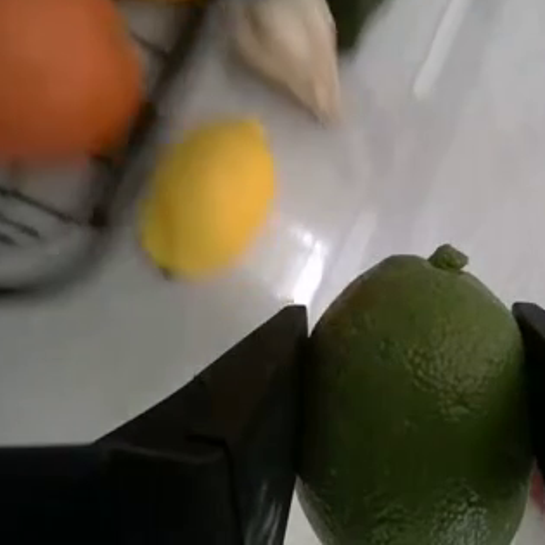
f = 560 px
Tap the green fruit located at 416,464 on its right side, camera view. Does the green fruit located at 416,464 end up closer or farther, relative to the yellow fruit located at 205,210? closer
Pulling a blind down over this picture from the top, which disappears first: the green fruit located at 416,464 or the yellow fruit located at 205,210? the yellow fruit
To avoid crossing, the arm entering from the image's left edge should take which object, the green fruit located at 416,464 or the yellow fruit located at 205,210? the yellow fruit
